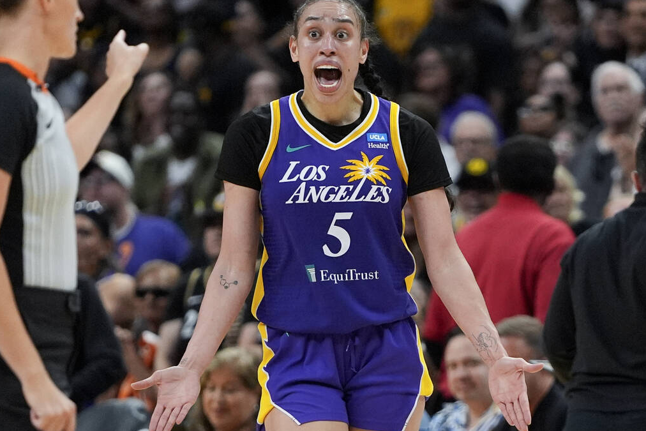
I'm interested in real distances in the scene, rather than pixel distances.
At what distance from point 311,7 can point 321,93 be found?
379 millimetres

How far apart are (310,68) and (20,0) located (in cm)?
128

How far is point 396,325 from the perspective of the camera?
7.93 metres

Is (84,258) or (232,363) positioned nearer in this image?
(232,363)

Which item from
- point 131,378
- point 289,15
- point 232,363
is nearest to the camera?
point 232,363

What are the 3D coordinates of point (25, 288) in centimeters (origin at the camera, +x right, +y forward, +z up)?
(-87, 679, -22)

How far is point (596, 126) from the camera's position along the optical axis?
1929cm

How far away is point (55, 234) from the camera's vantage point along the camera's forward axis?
6.94 metres

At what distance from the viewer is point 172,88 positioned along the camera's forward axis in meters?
22.7

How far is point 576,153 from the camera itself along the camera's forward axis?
1780 cm

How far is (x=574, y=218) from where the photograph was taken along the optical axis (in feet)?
51.8

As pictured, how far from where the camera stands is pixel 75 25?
7.49 metres

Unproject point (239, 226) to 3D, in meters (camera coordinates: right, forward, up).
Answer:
(-0.29, 7.95, -0.04)

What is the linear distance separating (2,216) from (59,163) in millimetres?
370

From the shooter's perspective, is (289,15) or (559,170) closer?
(559,170)

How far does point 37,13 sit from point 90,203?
8.88m

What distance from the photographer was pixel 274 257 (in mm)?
7906

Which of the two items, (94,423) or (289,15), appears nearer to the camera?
(94,423)

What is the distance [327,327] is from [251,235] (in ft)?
1.74

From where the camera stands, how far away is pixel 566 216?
15.3 m

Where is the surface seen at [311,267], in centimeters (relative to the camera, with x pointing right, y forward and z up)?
(-4, 774, -17)

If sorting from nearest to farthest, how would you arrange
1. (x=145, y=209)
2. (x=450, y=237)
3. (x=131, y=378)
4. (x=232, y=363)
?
(x=450, y=237) → (x=232, y=363) → (x=131, y=378) → (x=145, y=209)

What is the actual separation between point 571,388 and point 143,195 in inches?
473
